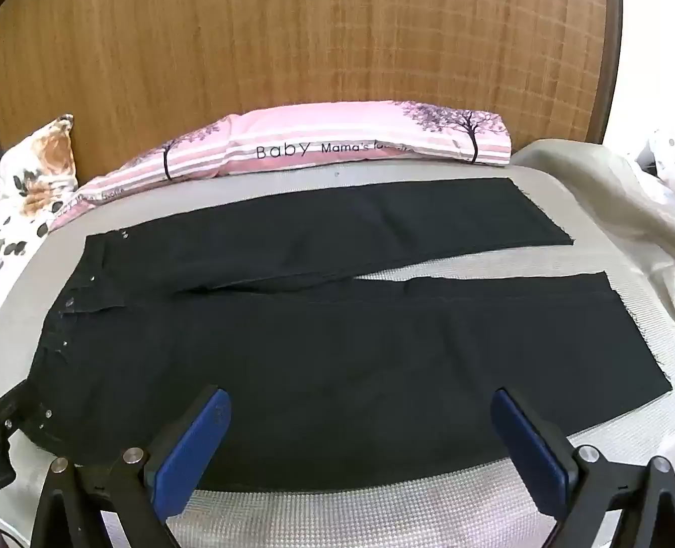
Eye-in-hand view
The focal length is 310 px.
Point 594,456 or point 139,80: which one is farther away from the camera?
Answer:
Point 139,80 is more distant.
Estimate how far from the lens point 283,448 is.
Answer:
Looks like 200 millimeters.
Can you tell if point 427,439 is closer to the camera than point 250,280? (Y/N)
Answer:
Y.
What's the depth of point 248,272 in this frame?
Answer:
Estimated at 328 millimeters.
What's the range from the camera to point 493,68?
Answer:
Point 493,68 sits about 521 millimeters away.
